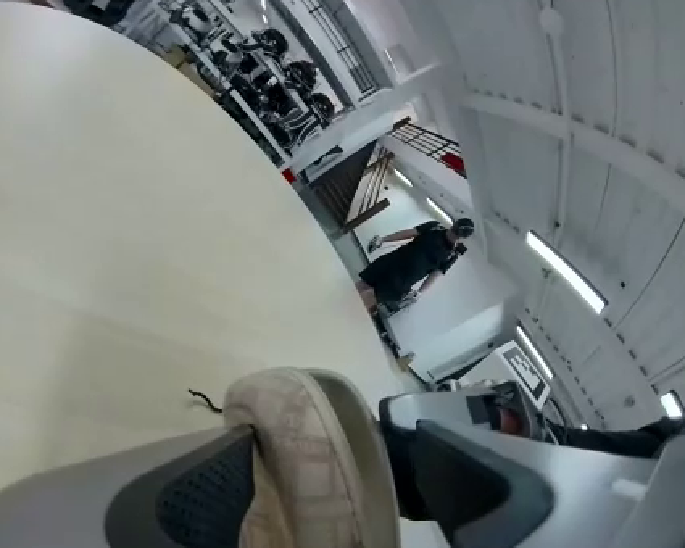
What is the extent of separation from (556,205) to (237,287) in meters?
3.37

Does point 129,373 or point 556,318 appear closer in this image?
point 129,373

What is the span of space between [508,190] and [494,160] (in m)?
0.49

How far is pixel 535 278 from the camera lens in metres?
3.41

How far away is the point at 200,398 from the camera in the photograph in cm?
13.7

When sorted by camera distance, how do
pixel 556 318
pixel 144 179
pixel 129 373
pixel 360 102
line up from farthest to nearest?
pixel 556 318 > pixel 360 102 > pixel 144 179 > pixel 129 373

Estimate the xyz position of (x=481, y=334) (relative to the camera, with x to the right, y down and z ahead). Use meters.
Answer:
(3.019, 1.247, 4.726)

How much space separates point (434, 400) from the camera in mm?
129

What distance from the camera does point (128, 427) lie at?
86 millimetres

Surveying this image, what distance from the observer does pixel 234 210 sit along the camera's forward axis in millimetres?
350

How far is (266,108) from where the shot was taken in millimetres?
2027

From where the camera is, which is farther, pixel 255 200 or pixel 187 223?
pixel 255 200

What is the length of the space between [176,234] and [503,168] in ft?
12.77

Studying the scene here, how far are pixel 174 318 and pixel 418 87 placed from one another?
3277 mm

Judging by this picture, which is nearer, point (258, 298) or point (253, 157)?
point (258, 298)

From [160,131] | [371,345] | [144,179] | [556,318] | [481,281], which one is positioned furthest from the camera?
[481,281]

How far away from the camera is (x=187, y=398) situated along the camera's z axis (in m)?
0.13

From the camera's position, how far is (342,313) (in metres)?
0.53

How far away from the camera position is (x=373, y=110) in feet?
7.97

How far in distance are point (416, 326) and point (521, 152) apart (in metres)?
3.52

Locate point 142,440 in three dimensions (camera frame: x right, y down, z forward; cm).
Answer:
(-10.7, 8.5, 8.8)

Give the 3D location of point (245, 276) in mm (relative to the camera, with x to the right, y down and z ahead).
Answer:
(-116, 1, 280)

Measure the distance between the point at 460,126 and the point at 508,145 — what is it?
2.225ft
